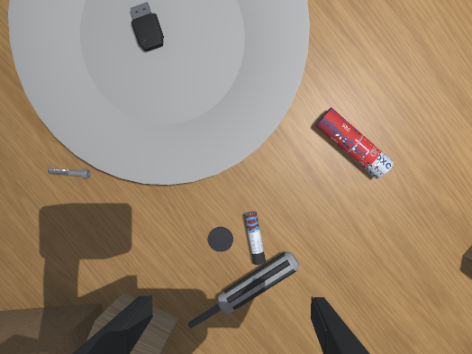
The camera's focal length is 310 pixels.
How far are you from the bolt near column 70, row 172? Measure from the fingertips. about 188 millimeters
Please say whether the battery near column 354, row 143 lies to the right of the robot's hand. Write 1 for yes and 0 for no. 1
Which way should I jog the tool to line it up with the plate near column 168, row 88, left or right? left
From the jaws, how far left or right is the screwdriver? right 10 millimeters
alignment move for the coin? left 17 millimeters, up 5 millimeters
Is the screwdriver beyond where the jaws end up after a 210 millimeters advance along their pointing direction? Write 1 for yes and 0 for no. 0
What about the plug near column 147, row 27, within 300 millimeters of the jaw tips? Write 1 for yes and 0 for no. 1
